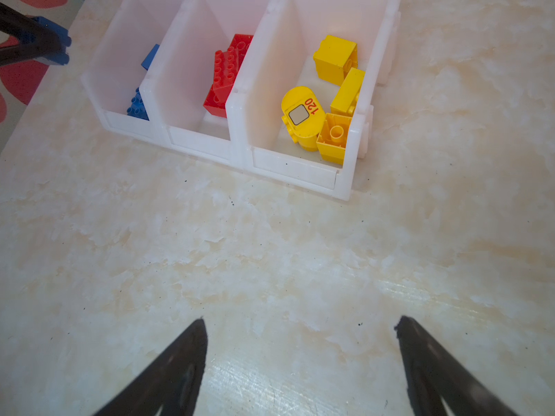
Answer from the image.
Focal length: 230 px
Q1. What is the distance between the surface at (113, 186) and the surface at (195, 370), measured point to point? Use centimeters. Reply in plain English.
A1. I get 35.6 cm.

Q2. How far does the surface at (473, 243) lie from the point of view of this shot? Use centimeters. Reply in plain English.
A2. The camera is 19.6 cm from the surface at (473, 243).

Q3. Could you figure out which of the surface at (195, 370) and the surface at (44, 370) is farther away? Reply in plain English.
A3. The surface at (44, 370) is more distant.

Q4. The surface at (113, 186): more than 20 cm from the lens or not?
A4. yes

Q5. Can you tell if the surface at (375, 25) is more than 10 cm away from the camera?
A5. yes

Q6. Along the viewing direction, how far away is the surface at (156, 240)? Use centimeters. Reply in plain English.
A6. The surface at (156, 240) sits about 31.6 cm away.

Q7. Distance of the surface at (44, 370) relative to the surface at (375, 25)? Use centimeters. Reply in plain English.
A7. I'd say 54.3 cm.

